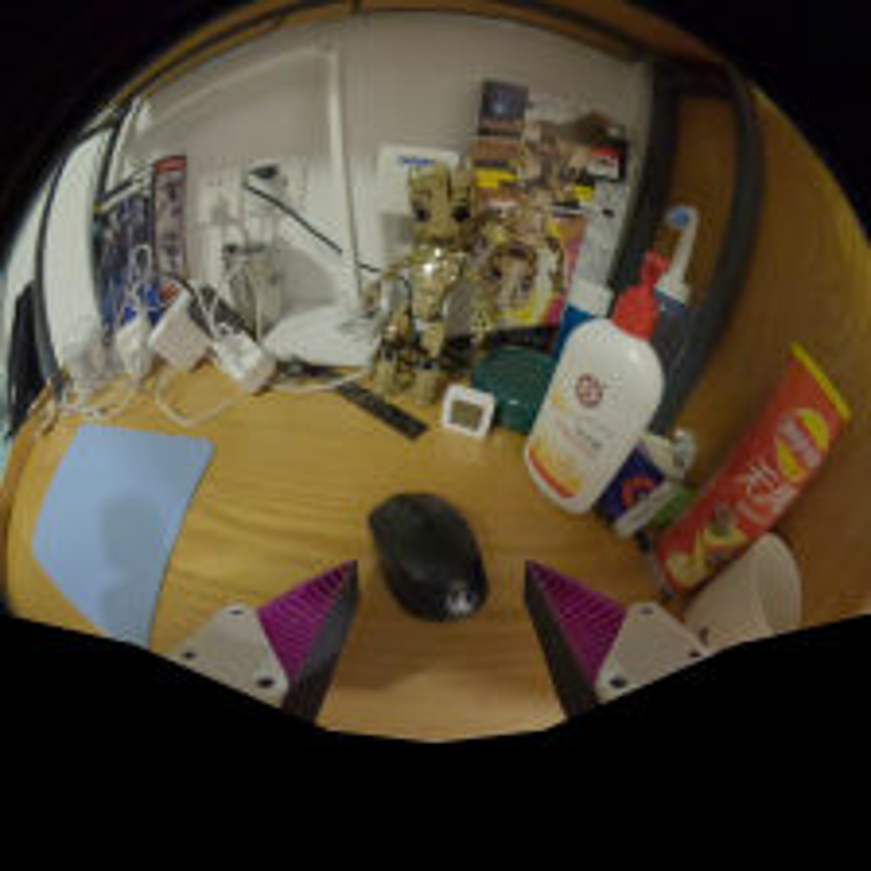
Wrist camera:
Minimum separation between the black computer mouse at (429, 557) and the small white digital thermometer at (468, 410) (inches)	4
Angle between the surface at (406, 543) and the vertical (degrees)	74
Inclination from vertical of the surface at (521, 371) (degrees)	88
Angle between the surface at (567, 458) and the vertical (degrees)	1
